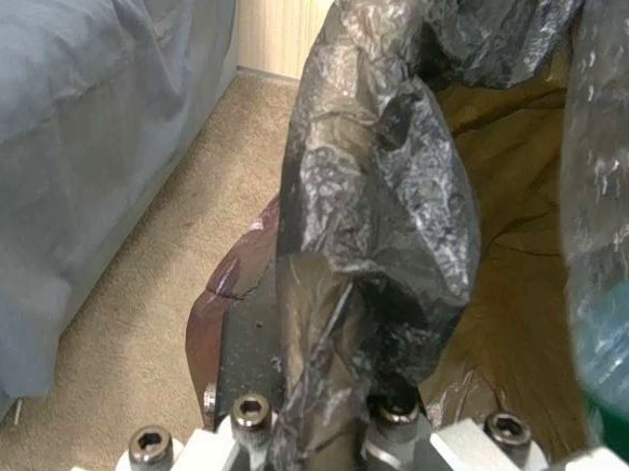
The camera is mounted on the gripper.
Seen from the camera, the surface at x=241, y=67 lies at a depth of 103 cm.
For the surface at x=58, y=364 versus the surface at x=2, y=178, closer to the camera is the surface at x=2, y=178.
The surface at x=146, y=414 lies at roughly 56 cm from the camera.
The surface at x=344, y=44 appears at a camera distance of 12 cm.
From the lens, the surface at x=440, y=58 is about 12 cm away.
